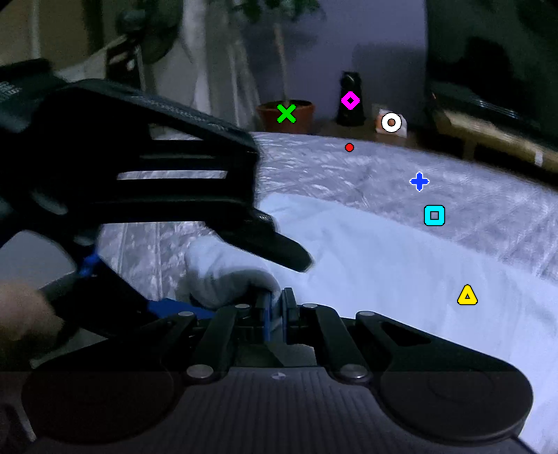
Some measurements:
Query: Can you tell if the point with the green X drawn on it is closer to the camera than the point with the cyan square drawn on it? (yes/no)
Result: No.
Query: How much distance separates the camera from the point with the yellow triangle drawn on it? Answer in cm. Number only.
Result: 16
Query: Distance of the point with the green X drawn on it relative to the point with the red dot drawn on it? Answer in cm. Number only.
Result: 52
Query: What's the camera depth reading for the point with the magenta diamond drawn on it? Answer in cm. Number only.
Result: 90
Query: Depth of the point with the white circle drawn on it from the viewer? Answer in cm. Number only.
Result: 82
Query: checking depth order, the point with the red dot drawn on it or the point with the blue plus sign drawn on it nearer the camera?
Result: point with the blue plus sign drawn on it
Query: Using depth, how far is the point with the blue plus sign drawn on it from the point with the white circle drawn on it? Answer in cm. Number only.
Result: 65
